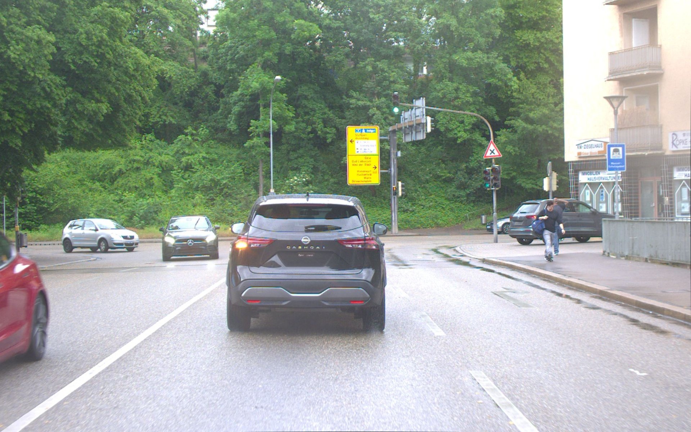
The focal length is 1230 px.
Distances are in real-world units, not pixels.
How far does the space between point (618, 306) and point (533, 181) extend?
60.1 metres

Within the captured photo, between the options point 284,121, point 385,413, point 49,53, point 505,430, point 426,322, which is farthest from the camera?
point 284,121

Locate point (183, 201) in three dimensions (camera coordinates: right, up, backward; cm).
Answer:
(-1006, 61, -7765)

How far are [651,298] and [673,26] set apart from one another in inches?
1100

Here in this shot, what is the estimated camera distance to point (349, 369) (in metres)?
11.1

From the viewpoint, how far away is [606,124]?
48506 millimetres

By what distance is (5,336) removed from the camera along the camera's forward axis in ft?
34.1

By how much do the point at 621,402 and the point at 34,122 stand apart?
33.5 meters

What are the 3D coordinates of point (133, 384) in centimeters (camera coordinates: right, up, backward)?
(-172, -141, -1013)

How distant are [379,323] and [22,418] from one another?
5.48m

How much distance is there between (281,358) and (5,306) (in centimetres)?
277

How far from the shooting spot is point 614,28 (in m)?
47.8

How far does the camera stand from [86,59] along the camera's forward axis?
40932 millimetres

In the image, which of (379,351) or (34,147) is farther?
(34,147)

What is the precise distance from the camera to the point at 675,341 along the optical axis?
13.5 meters

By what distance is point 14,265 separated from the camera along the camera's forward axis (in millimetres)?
10388

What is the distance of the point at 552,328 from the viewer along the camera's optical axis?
1477cm

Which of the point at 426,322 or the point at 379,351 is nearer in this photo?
the point at 379,351

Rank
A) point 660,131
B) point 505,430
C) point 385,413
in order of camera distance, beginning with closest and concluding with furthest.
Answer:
point 505,430 < point 385,413 < point 660,131

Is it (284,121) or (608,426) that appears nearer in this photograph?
(608,426)

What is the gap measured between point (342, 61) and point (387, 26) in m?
3.63

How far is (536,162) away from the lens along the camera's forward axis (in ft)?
260

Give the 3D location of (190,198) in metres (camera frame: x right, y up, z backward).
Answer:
(-9.60, 0.84, -77.69)
